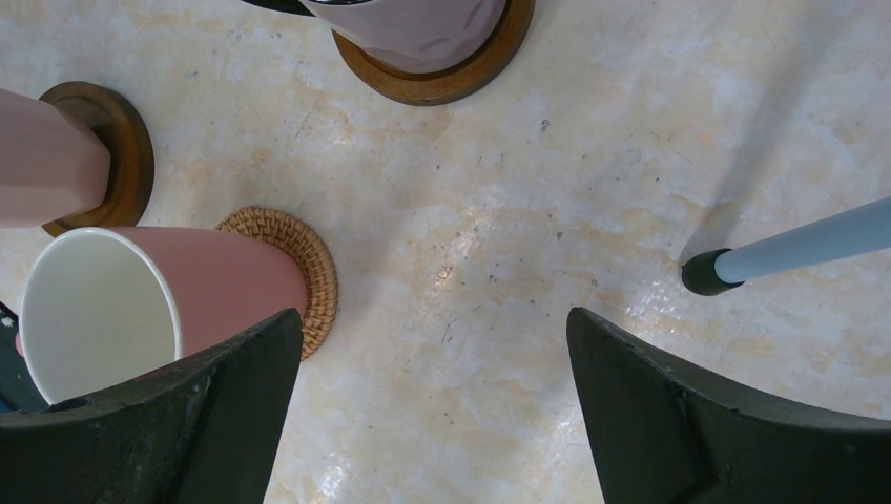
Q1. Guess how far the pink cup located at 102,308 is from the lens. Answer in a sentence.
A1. Along the camera's viewing axis, the pink cup located at 102,308 is 203 mm out.

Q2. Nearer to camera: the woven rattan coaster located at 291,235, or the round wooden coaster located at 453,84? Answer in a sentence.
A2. Between the round wooden coaster located at 453,84 and the woven rattan coaster located at 291,235, the nearer to the camera turns out to be the round wooden coaster.

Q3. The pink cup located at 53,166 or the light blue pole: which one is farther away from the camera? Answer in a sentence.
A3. Of the pink cup located at 53,166 and the light blue pole, the more remote from the camera is the pink cup.

